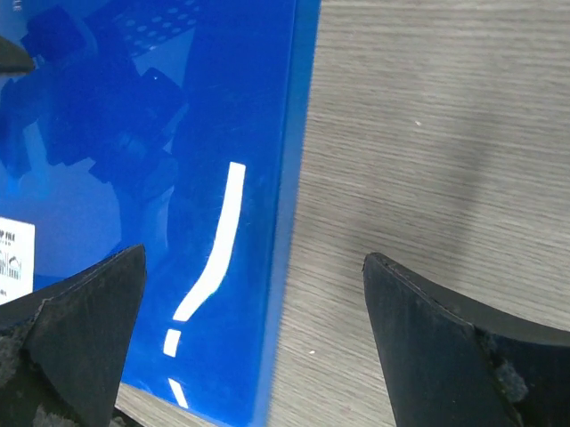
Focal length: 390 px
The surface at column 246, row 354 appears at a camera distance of 22.2 cm.
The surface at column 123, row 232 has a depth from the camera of 25.0 cm.
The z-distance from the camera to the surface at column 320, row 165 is 19.8 cm.
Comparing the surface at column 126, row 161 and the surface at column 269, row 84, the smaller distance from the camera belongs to the surface at column 269, row 84.
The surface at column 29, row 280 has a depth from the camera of 28.9 cm.
